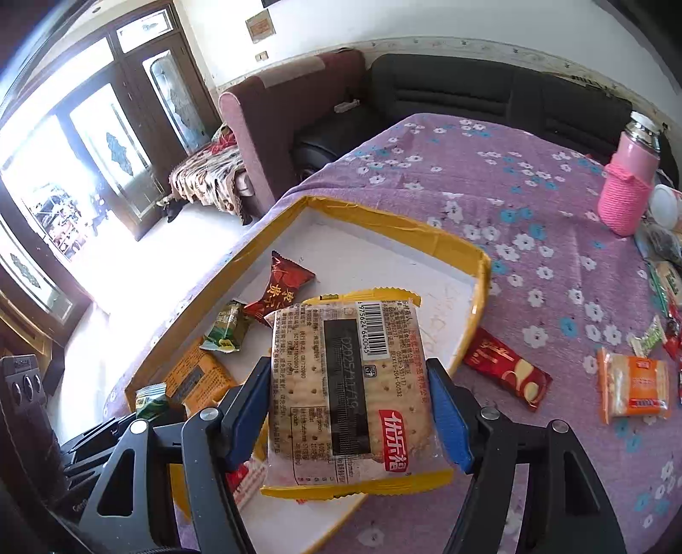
camera range to pixel (206, 337): 24 centimeters
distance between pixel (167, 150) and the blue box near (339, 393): blue box not visible
pixel (335, 460) or the red packet near (507, 371) in front: pixel (335, 460)
viewer distance to the square cracker pack: 10 centimeters
the purple flowered tablecloth near (512, 192) distance from viewpoint: 30 centimeters
